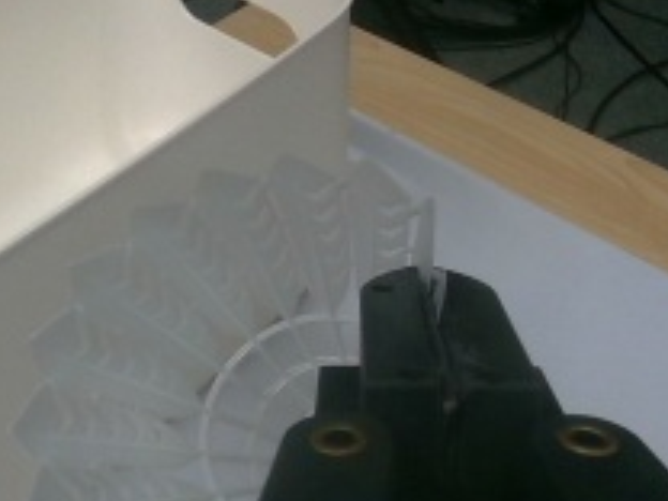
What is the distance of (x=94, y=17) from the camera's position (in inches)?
14.72

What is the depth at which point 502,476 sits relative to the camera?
0.255ft

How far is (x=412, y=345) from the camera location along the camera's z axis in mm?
89

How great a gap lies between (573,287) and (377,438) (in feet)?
0.987

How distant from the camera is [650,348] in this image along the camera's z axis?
1.061 ft

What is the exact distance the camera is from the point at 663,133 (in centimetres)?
140.5

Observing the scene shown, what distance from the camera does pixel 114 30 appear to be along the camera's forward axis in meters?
0.380

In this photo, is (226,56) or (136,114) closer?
(226,56)

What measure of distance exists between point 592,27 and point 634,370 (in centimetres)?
153.4

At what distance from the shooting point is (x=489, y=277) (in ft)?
1.164

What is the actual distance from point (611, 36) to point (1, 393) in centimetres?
169.2

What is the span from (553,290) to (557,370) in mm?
47

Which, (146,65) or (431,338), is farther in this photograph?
(146,65)

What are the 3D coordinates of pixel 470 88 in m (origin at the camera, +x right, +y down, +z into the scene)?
(0.096, -0.113, 0.493)

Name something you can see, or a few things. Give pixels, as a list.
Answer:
- white plastic shuttlecock [191, 342]

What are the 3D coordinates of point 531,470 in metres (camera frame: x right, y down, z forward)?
(0.020, 0.023, 0.070)

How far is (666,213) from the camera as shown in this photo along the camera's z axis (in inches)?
16.11

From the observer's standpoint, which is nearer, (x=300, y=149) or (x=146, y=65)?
(x=300, y=149)
